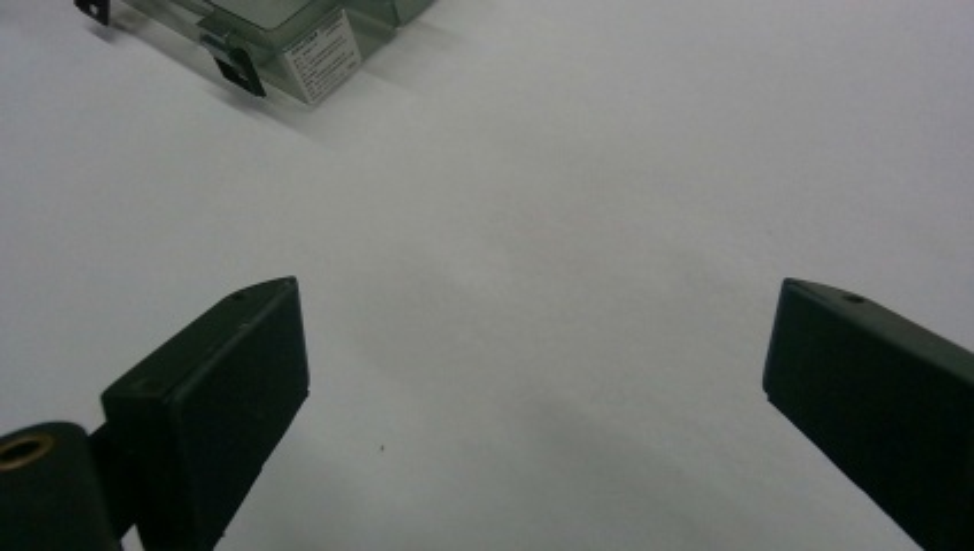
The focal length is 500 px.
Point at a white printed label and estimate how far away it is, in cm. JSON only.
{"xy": [322, 58], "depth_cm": 21.9}
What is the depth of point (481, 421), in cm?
16.2
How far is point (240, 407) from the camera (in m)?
0.07
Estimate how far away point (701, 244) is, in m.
0.18
